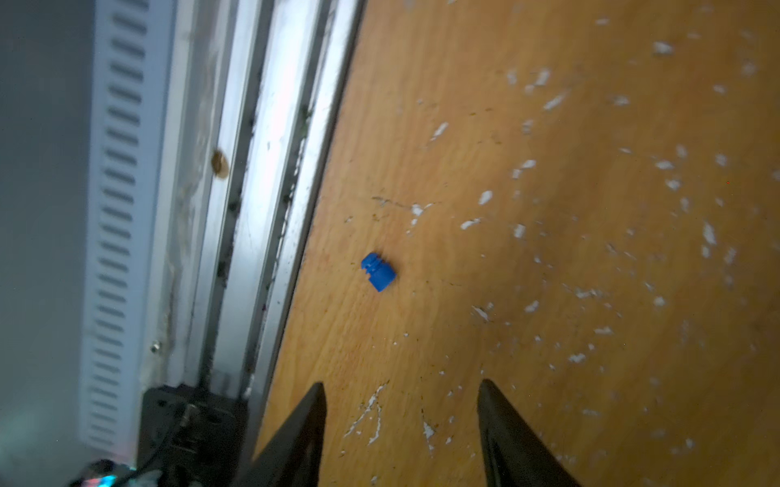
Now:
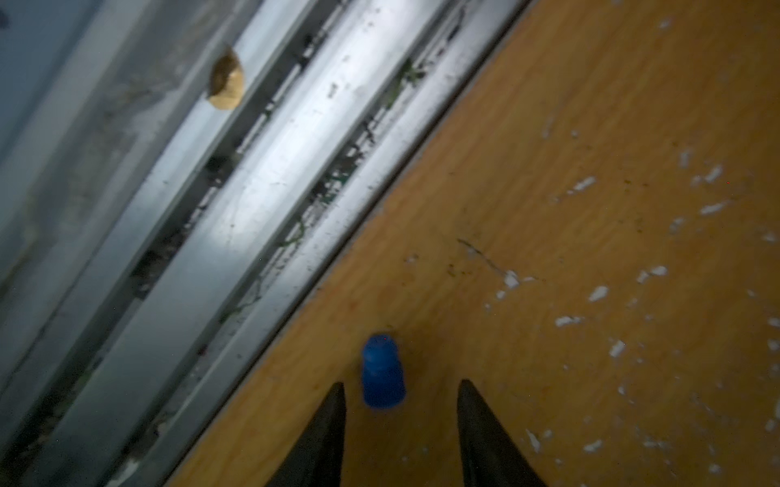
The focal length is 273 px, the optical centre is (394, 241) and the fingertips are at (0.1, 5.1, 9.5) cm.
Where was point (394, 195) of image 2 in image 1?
[324, 186]
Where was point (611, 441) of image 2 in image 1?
[547, 300]
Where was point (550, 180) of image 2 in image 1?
[416, 137]
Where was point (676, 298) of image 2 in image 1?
[554, 178]
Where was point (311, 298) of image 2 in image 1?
[304, 260]
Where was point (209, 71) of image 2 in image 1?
[210, 164]
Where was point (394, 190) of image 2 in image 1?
[324, 183]
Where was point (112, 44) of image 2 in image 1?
[171, 171]
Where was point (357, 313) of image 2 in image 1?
[331, 261]
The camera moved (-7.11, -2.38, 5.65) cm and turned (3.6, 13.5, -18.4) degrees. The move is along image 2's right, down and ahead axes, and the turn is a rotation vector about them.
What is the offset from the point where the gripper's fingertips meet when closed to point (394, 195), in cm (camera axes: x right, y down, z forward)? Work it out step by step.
In image 1: (324, 186)
Lens distortion: small
With the camera's turn undone = (324, 186) rotated by (-3.6, -13.5, 18.4) degrees = (273, 168)
Disparity in x = 273 - 394 = -121 px
Pixels from centre = 273 - 394 = -121 px
Depth = (focal length * move right - pixels from centre * move ahead) / disparity = (273 * (-7.11) - (-121) * 5.65) / (-121) = (-1941.03 - (-683.65)) / (-121) = -1257.38 / (-121) = 10.4 cm
Right of the camera ~ 0.0 cm
Down from the camera ~ -1.6 cm
From the fingertips = (right, down, depth) - fingertips = (0.0, -1.6, 10.4) - (0.1, 5.1, 9.5) = (-0.1, -6.7, 0.9) cm
Between the fingers? no
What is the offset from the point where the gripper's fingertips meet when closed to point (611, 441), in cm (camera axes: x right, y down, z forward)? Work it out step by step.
In image 1: (547, 300)
Lens distortion: small
With the camera's turn undone = (547, 300) rotated by (-3.6, -13.5, 18.4) degrees = (448, 345)
Disparity in x = 448 - 611 = -163 px
Pixels from centre = 448 - 394 = 54 px
Depth = (focal length * move right - pixels from centre * move ahead) / disparity = (273 * (-7.11) - 54 * 5.65) / (-163) = (-1941.03 - 305.1) / (-163) = -2246.13 / (-163) = 13.8 cm
Right of the camera ~ 11.0 cm
Down from the camera ~ 9.5 cm
From the fingertips = (right, down, depth) - fingertips = (11.0, 9.5, 13.8) - (0.1, 5.1, 9.5) = (10.9, 4.4, 4.3) cm
Between the fingers? no
